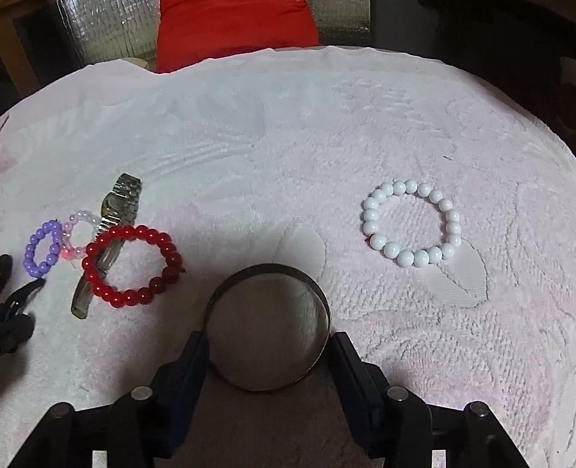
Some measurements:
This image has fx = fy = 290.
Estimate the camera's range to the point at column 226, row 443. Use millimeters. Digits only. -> 95
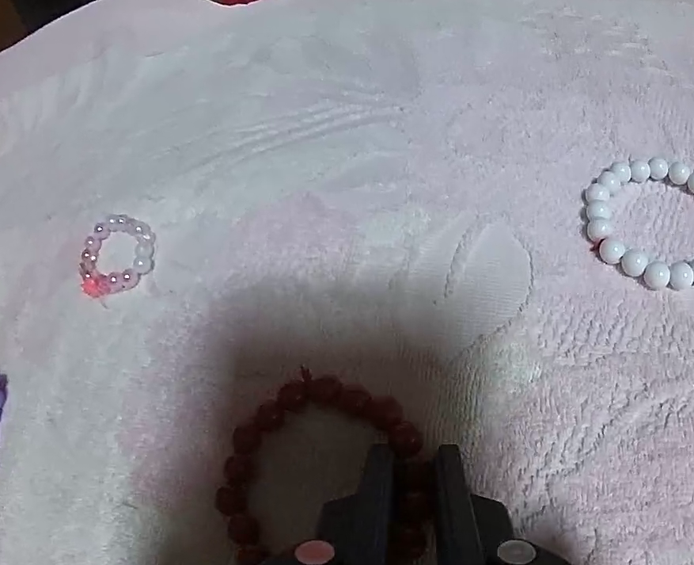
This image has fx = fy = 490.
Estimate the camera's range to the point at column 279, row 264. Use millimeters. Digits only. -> 178
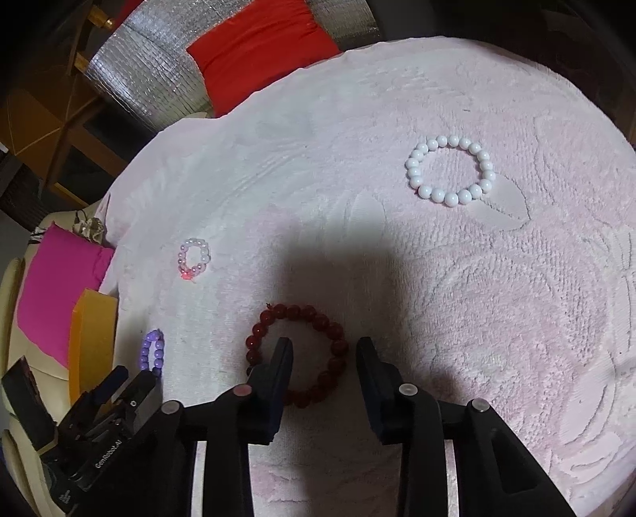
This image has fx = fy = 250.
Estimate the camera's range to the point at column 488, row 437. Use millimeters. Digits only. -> 44
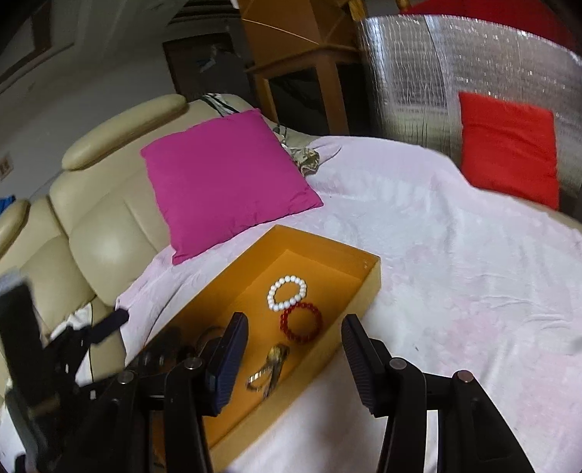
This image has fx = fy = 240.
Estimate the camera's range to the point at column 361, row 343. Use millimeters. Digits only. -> 92
